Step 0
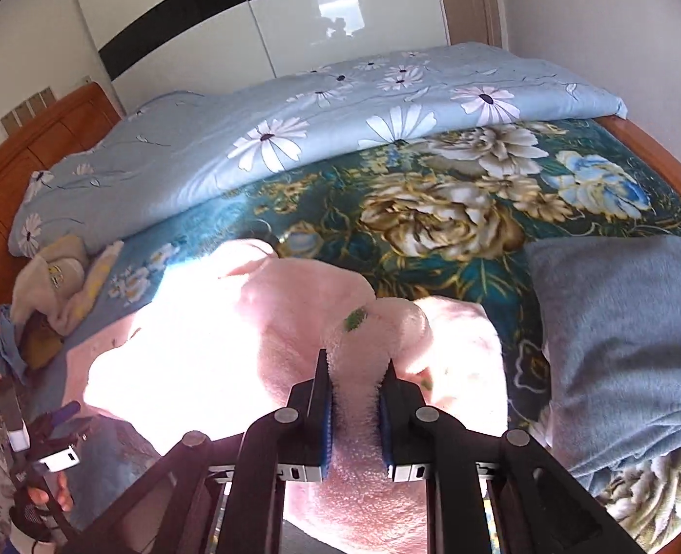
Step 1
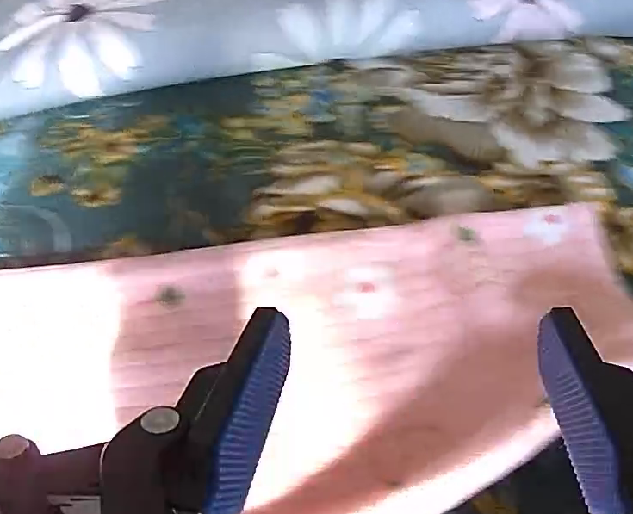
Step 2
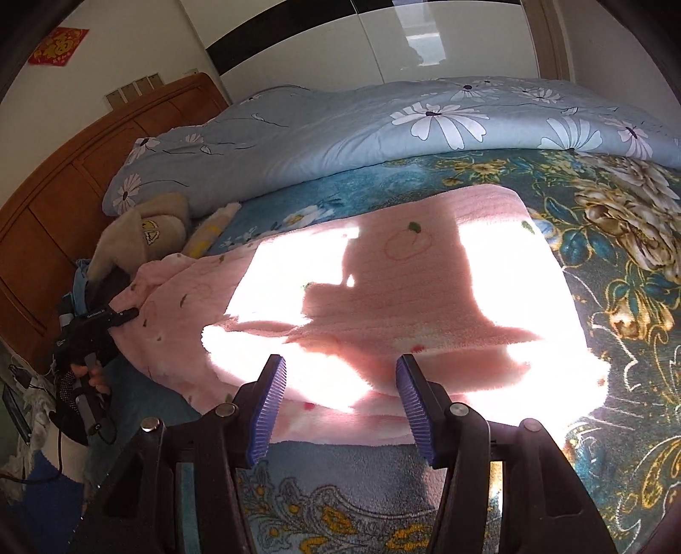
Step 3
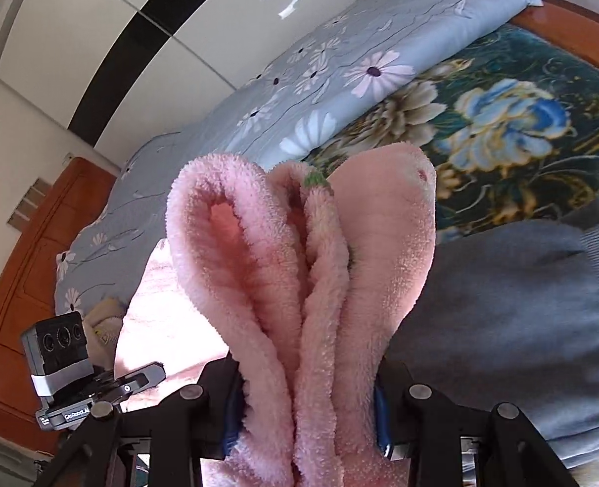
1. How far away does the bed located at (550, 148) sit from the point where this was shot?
Approximately 247 mm.
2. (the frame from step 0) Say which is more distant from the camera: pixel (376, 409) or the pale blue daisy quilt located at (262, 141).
Looks like the pale blue daisy quilt located at (262, 141).
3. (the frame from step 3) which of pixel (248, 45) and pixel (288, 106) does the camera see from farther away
Pixel (248, 45) is the farther one.
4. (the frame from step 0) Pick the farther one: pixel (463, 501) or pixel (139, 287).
Pixel (139, 287) is more distant.
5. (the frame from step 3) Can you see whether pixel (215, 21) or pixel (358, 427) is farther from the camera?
Pixel (215, 21) is the farther one.
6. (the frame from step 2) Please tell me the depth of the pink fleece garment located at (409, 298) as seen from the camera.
About 162 mm.
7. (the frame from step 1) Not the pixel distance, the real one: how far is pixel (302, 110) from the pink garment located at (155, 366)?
They're about 250 mm apart.
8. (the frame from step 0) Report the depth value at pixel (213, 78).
Looks like 1357 mm.
